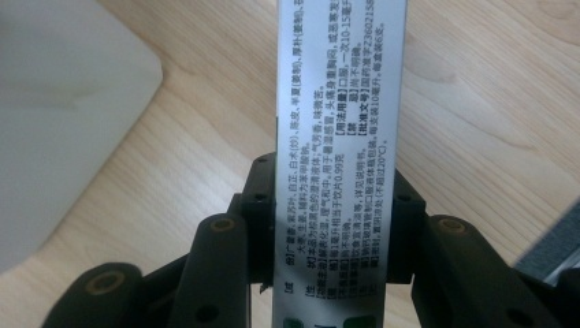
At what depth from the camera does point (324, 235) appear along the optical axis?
7.2 centimetres

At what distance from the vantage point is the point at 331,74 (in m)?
0.066

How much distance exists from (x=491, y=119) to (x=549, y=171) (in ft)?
0.161

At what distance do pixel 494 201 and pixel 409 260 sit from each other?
14.0cm

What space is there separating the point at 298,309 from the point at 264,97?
12.7 centimetres

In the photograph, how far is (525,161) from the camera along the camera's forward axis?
0.588 ft

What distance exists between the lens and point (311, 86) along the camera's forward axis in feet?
0.217

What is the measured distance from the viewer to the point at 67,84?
0.348 ft

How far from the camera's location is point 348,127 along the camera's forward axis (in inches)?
2.66

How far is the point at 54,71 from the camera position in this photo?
0.097 m

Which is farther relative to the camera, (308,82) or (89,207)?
(89,207)

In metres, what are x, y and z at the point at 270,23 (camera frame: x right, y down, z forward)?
(-0.011, -0.080, 0.170)

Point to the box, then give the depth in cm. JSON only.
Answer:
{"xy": [339, 157], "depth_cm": 6.9}

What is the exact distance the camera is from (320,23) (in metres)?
0.064

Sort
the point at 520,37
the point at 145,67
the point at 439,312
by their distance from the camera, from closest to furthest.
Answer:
the point at 439,312, the point at 145,67, the point at 520,37

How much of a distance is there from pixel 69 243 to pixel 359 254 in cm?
19.8

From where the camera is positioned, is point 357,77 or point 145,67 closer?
point 357,77

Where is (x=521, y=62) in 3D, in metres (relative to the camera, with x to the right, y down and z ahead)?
(0.135, -0.059, 0.171)
